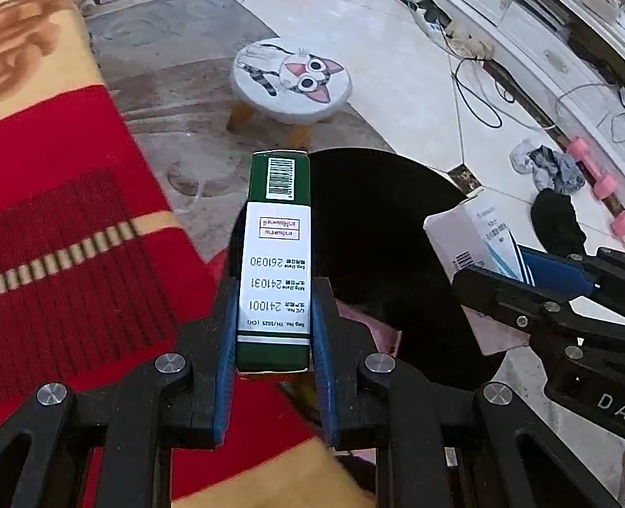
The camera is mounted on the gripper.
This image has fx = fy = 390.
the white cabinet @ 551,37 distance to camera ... 1058 millimeters.
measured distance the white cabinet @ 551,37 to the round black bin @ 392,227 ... 1313 millimeters.
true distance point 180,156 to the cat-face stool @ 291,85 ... 292 millimeters.
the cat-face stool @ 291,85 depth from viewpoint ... 752 millimeters.
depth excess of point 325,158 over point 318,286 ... 159 millimeters.
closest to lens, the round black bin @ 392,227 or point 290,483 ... Point 290,483.
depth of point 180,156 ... 809 millimeters.
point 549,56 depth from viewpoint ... 1102 millimeters.
